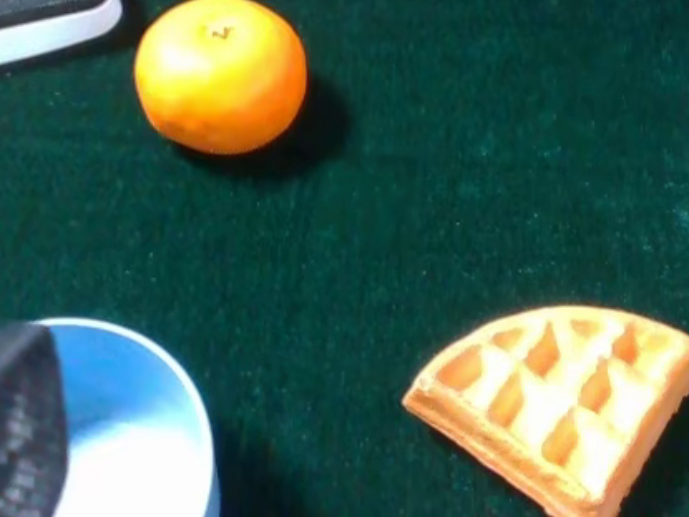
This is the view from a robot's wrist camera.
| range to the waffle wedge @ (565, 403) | 14 in |
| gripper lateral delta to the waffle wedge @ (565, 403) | 2 in right |
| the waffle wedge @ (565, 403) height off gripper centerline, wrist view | 6 in down |
